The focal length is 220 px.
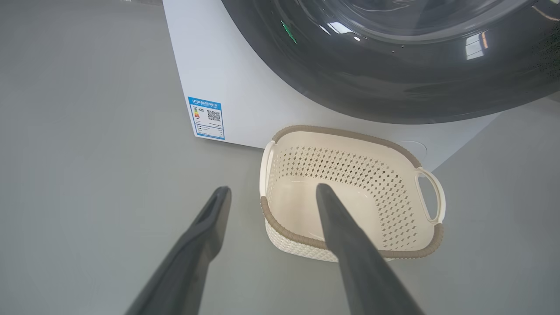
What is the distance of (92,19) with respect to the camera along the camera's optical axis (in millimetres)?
777

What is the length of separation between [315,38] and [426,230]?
1.065ft

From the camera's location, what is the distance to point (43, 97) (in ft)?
1.710

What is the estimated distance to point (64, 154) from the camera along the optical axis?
0.438 metres

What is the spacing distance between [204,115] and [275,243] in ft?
0.929

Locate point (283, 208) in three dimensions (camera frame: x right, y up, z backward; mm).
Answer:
(10, -114, -432)

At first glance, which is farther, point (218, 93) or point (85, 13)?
point (85, 13)

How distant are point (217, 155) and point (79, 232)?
27.4 cm

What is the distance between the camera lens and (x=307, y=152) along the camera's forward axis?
0.433 m

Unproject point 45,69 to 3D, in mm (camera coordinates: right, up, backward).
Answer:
(-677, 242, -585)

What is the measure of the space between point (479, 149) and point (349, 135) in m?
0.523

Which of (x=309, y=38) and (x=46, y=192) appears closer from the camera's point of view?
(x=309, y=38)

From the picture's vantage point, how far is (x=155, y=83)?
0.611 metres

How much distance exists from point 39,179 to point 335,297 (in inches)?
23.36

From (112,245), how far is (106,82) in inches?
18.60

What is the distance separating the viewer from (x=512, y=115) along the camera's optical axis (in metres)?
0.788

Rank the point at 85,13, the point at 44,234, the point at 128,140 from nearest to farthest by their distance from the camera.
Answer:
the point at 44,234 < the point at 128,140 < the point at 85,13

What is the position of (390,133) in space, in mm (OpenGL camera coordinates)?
(215, 36, -412)

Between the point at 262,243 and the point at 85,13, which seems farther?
the point at 85,13

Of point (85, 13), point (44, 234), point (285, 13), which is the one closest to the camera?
point (285, 13)

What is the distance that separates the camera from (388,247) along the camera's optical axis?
15.01 inches

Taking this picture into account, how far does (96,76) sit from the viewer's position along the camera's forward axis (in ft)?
1.952

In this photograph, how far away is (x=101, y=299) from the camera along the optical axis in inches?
11.83
